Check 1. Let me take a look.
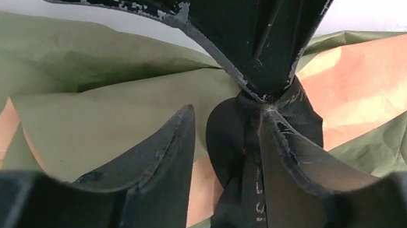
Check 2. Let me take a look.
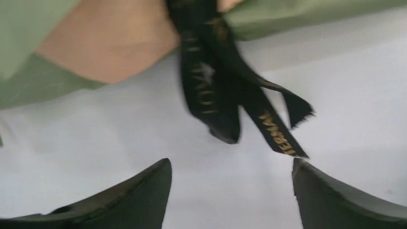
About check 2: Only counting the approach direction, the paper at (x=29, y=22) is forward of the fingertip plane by 37 mm.
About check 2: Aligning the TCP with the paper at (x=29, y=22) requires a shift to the left.
